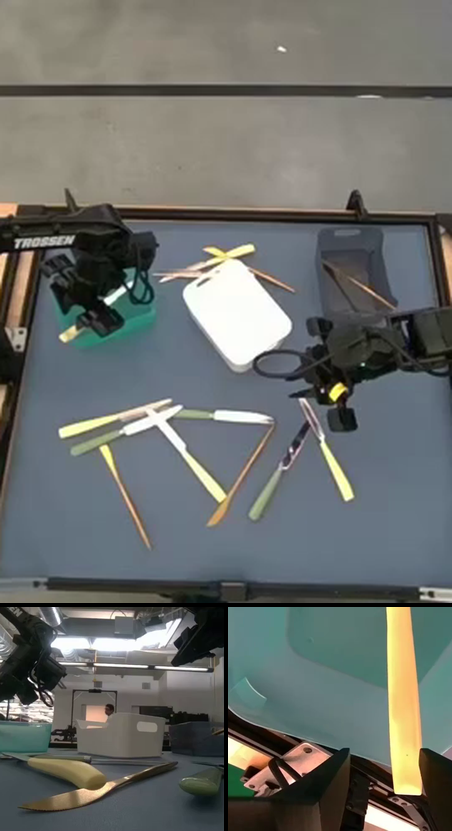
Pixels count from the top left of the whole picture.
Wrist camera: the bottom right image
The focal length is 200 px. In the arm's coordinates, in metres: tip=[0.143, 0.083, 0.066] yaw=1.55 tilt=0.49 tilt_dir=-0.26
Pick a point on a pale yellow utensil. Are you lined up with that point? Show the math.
Pale yellow utensil: at (403, 700)
Where the gripper would land: (385, 739)
Offset right in the image ≈ 0.008 m
Offset up in the image ≈ 0.020 m
Image right, in the arm's axes = (cos(yaw), sin(yaw)) = (cos(1.55), sin(1.55)) = (0.021, 1.000)
Image up, in the arm's axes = (-sin(yaw), cos(yaw)) = (-1.000, 0.021)
Move = offset right × image right + offset up × image up = 0.008 × (0.021, 1.000) + 0.020 × (-1.000, 0.021) = (-0.020, 0.008) m
Target = tip + move = (0.143, 0.083) + (-0.020, 0.008) = (0.123, 0.091) m
Length of the move = √((-0.020)² + 0.008²) = 0.022 m
Lined up (within 0.02 m)? 0.022 ≥ 0.02, so no
